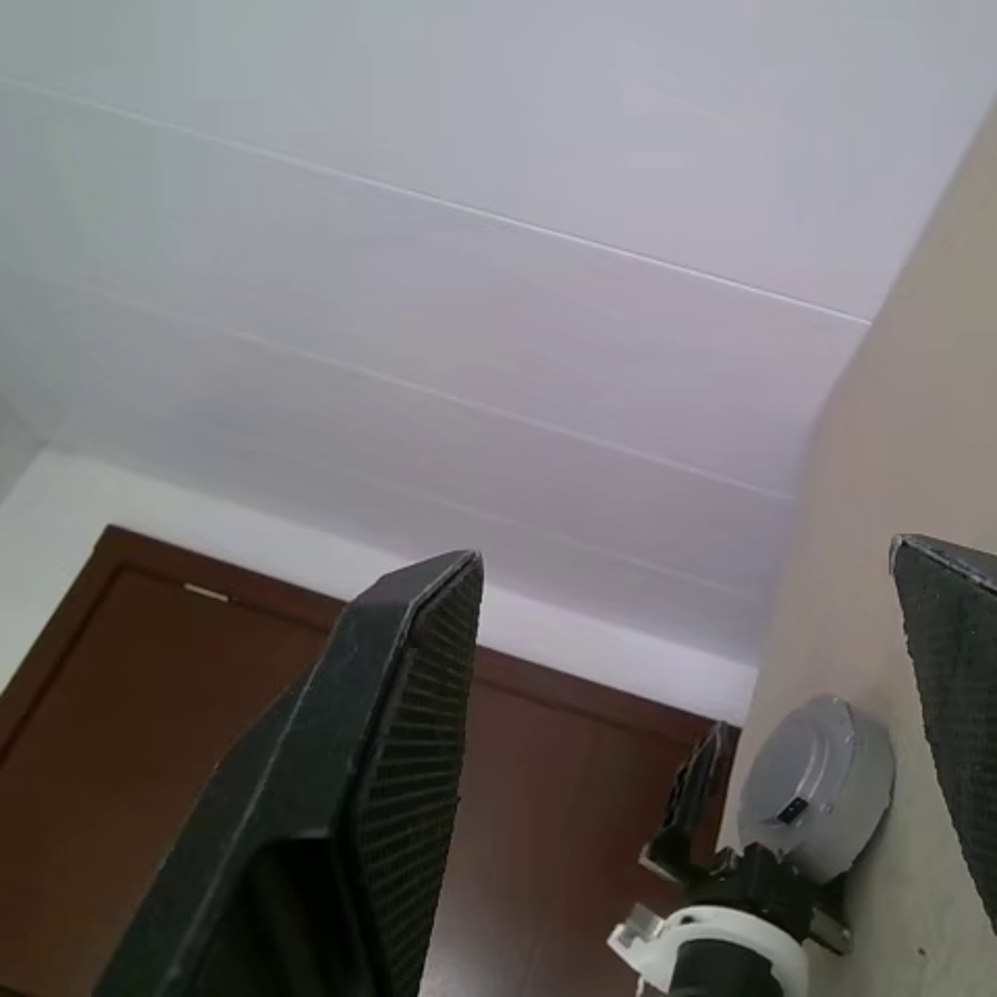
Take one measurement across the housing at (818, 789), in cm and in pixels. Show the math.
True size ~ 7.7 cm
Endpoints: (782, 855), (861, 711)
Size in pixels = sqrt((861 - 782)**2 + (855 - 711)**2) = 164 px
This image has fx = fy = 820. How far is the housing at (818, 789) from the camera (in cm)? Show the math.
Distance from the camera = focal length * true size / size in pixels = 820 * 7.7 / 164 = 38.5 cm
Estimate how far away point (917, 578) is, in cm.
9.7
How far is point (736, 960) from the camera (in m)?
0.328
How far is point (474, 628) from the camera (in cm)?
9.6
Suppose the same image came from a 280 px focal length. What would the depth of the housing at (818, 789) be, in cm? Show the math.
Distance from the camera = focal length * true size / size in pixels = 280 * 7.7 / 164 = 13.1 cm
